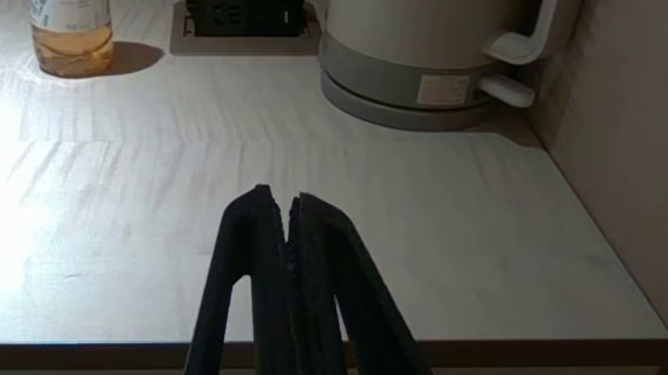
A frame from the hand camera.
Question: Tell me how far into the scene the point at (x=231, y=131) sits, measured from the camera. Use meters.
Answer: about 0.552 meters

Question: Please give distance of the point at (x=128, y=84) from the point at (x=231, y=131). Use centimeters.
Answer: about 11.1 centimeters

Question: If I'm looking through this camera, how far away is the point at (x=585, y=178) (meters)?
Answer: about 0.511 meters

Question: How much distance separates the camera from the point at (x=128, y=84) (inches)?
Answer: about 23.7 inches

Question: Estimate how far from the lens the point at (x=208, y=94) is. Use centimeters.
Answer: about 59.6 centimeters

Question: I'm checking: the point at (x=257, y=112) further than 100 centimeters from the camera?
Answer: no

